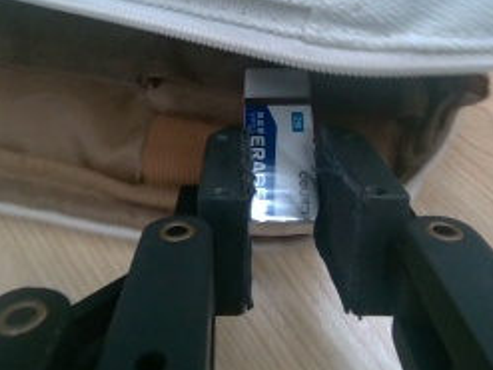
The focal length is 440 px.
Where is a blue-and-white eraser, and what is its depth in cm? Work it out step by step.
Position in the image: (278, 115)
Opposite edges: (250, 147), (313, 142)
Apparent span = √((313 - 250)² + (147 - 142)²) = 63 px
Physical span ≈ 1.4 cm
Depth = focal length · physical span / apparent span = 440 · 1.4 / 63 = 9.8 cm
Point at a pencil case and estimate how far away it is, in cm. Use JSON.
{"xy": [50, 29], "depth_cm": 16.6}
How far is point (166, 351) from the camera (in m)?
0.046
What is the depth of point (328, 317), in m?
0.123
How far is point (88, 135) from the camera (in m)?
0.150
